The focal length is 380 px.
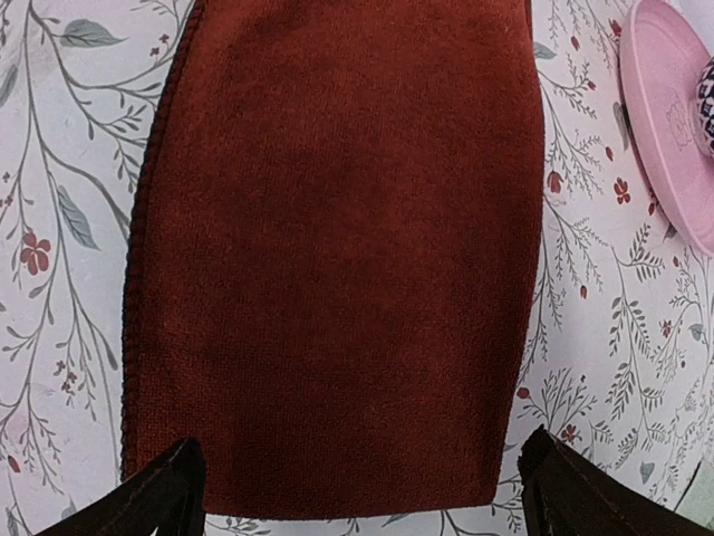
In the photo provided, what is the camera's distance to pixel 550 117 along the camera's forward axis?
166 millimetres

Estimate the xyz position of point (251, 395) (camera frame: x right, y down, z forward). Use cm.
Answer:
(-3.5, 4.3, 11.7)

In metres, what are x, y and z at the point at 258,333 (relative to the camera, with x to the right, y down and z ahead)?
(-0.032, 0.022, 0.117)

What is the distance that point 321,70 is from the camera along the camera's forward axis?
12.1cm

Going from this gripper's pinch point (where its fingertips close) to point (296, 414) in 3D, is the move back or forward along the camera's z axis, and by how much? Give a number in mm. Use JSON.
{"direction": "forward", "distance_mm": 28}

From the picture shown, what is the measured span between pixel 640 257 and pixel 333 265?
193 mm

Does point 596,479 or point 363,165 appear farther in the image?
point 363,165

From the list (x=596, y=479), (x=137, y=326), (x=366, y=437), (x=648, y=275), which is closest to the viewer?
(x=596, y=479)

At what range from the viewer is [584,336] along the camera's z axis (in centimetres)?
17.4

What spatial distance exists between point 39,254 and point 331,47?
13.1cm

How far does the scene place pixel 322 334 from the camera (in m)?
0.12

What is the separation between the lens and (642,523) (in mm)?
44

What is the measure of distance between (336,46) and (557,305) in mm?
151

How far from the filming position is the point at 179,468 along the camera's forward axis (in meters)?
0.08

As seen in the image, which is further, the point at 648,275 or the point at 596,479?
the point at 648,275

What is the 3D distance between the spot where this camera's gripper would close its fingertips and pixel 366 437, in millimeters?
36

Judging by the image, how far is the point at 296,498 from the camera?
122 millimetres

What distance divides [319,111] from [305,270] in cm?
5.4

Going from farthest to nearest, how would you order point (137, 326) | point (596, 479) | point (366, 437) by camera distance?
point (366, 437), point (137, 326), point (596, 479)

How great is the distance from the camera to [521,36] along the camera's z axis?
141 mm

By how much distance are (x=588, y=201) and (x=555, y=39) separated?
0.309 feet

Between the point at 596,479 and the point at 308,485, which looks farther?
the point at 308,485

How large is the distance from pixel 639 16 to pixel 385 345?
281 millimetres

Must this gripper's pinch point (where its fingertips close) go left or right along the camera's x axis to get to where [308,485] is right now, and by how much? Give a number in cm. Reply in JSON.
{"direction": "left", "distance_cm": 2.0}

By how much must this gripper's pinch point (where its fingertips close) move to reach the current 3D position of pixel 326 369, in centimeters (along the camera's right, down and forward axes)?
(-1.2, -1.8, 3.0)

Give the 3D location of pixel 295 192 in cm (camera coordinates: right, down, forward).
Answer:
(-2.1, -2.3, 12.0)

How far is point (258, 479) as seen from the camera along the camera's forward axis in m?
0.12
